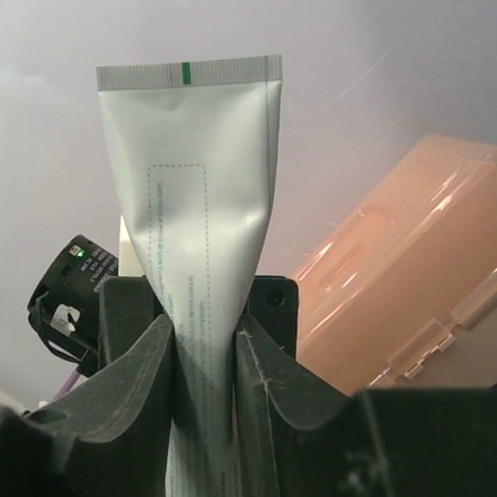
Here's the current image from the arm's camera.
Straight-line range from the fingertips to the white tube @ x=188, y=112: 61 millimeters.
